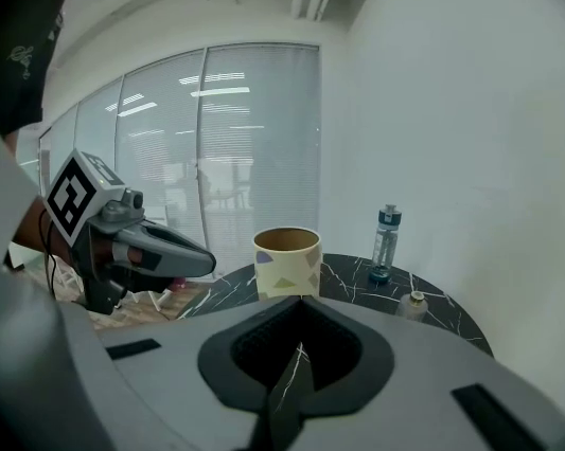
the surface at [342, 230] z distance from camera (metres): 1.4
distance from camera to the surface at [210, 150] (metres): 1.3
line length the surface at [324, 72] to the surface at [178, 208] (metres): 1.9
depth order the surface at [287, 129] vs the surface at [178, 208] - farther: surface at [178, 208]
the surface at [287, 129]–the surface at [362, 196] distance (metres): 0.9
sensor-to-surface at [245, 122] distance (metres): 1.2
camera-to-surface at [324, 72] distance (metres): 1.0
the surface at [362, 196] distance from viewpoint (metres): 1.1
